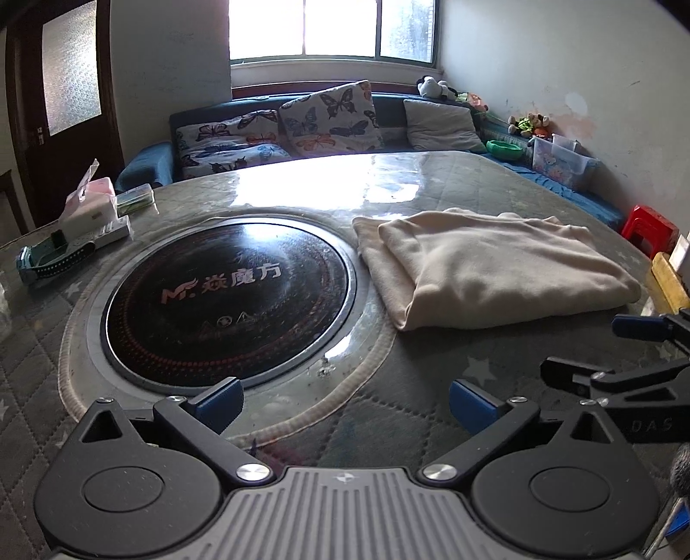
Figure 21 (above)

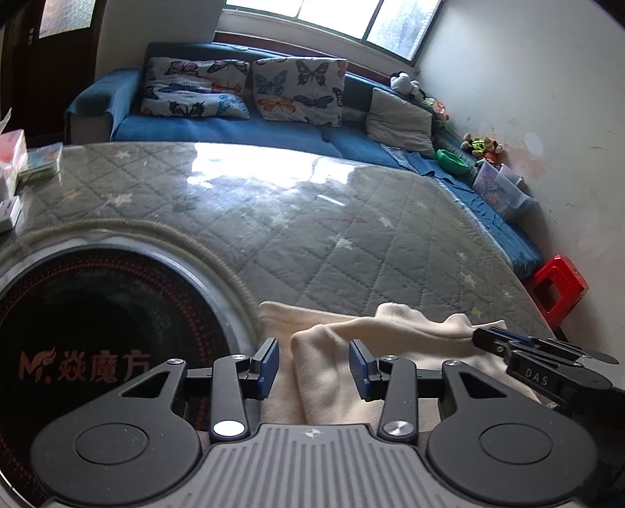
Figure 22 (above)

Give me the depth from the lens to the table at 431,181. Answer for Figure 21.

Approximately 0.485 meters

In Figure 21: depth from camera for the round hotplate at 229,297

Approximately 0.258 meters

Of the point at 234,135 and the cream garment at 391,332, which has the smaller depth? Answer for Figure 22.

The cream garment at 391,332

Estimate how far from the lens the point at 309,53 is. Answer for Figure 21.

Approximately 2.181 meters

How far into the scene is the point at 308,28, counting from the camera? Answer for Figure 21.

Approximately 2.016 meters

